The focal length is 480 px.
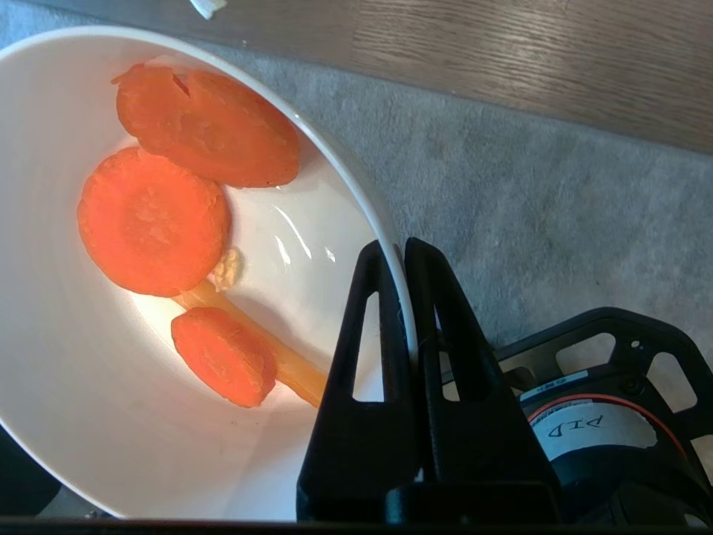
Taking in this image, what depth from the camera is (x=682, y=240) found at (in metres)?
0.683

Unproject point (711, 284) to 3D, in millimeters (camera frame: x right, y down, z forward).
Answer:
(518, 25, 684)

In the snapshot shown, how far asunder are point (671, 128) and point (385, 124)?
0.411m

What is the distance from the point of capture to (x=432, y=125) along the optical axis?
2.441ft

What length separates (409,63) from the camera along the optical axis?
738 mm

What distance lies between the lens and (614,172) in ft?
2.262

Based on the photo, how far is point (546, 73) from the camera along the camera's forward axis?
0.690 metres

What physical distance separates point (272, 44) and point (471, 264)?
48.7 cm

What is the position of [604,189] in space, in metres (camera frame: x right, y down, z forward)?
(0.367, -0.116, 0.697)

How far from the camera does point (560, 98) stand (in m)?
0.692

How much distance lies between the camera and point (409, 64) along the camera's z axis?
73.8 cm

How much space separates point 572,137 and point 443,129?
19.0cm

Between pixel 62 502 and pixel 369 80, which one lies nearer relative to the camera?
pixel 369 80

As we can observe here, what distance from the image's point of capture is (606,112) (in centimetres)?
67.9

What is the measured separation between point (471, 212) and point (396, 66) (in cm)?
25.7

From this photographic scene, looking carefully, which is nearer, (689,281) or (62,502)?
(689,281)

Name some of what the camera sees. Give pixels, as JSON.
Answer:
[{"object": "dish", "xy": [33, 387]}, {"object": "scraps", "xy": [154, 222]}, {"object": "pale yellowish strip", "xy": [297, 371]}]

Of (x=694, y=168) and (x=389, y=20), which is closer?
(x=694, y=168)
